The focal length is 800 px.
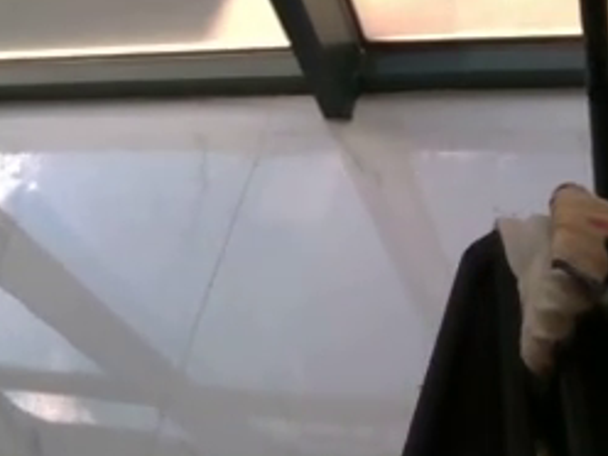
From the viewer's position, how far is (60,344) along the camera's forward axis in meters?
1.51

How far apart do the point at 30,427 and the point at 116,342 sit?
0.19 metres

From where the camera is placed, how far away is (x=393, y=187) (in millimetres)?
1495

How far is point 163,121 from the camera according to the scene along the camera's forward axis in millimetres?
1795

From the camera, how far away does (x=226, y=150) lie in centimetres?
168.4

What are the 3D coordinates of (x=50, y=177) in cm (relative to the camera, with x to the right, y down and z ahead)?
(-51.4, -10.1, 179.8)

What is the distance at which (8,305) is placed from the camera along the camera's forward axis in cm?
161.3

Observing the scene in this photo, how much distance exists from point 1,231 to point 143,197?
301mm

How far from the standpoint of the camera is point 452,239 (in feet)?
4.53

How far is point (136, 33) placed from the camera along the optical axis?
188.0 cm

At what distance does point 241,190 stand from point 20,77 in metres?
0.69

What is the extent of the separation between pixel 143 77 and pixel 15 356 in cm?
66.2

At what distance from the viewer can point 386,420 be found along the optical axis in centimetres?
122.8

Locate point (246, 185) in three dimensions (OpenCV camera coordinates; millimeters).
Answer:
(-104, -81, 1614)

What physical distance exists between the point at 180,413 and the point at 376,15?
0.85 metres

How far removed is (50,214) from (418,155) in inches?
29.70

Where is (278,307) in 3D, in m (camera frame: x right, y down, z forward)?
(-0.039, 0.140, 1.415)

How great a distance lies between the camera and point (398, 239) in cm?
142.8
